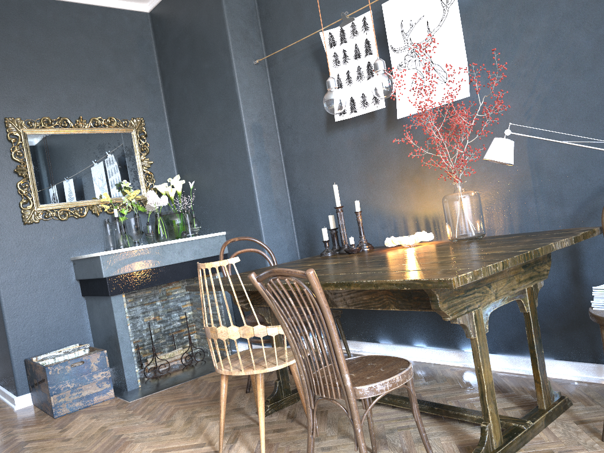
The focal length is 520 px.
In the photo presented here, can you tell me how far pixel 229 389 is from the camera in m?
3.23

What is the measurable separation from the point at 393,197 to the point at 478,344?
4.85ft

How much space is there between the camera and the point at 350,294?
7.00 ft

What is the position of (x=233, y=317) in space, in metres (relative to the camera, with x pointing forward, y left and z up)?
(4.15, 0.54, -0.66)

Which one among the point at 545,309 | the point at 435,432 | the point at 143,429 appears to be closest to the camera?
the point at 435,432

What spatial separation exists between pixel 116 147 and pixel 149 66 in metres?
0.81

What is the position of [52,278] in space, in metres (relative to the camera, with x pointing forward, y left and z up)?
(3.84, 1.83, -0.32)

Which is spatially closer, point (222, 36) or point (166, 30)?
point (222, 36)

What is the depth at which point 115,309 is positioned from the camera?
3.56m

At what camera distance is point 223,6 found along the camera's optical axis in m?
3.69

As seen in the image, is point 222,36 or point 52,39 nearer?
point 222,36

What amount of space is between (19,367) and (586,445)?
137 inches

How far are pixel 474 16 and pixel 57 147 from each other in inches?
119

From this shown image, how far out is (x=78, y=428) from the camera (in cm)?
298

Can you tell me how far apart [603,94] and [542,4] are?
0.50 meters

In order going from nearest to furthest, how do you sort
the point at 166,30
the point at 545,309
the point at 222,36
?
the point at 545,309 < the point at 222,36 < the point at 166,30

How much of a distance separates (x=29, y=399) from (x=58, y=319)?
57 centimetres

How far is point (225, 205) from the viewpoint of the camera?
4.04 metres

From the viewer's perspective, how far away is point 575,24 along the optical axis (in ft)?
7.45

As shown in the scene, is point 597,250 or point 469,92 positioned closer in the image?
point 597,250

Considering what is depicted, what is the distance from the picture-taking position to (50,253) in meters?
3.85

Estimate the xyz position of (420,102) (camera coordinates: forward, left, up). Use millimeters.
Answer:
(2379, -538, 603)

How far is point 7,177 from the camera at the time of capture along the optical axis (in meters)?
3.71
